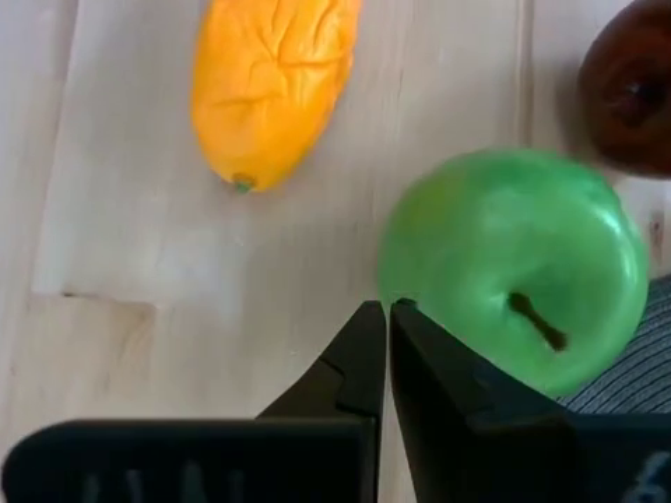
Q1. Depth estimate for the green apple seen at (513, 267), please.
A1. ~5.4 inches

Q2. Please report the distance between the lens and the surface at (196, 78).
A2. ~5.3 inches

Q3. Is the surface at (23, 32) at less than 20 inches from the camera?
A3. yes

Q4. Compute the depth of the surface at (167, 73) in camera coordinates.
A4. ~6.9 inches

Q5. camera to the surface at (369, 397) distance pls
A5. ~2.5 inches

Q6. What depth would a depth sensor at the camera report for the surface at (83, 273)?
A6. ~6.6 inches

Q7. what depth is the surface at (647, 105) at
A7. ~6.1 inches

Q8. How far apart, point to point, are the surface at (369, 397) and the green apple seen at (513, 267)?
A8. ~3.5 inches

